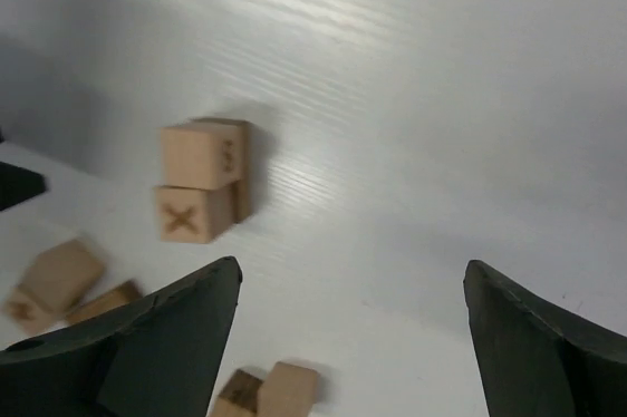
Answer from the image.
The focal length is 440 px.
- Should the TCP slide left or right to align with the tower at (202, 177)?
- Left
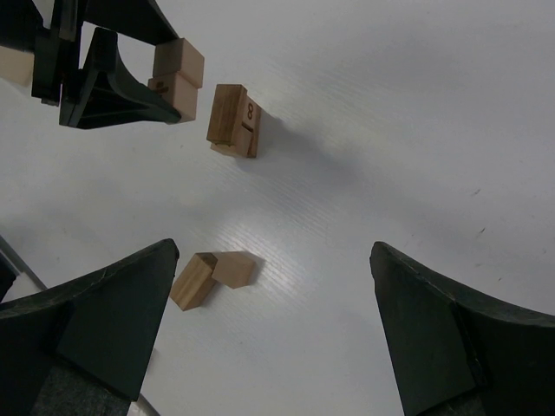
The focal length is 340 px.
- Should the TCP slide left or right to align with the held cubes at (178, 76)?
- Left
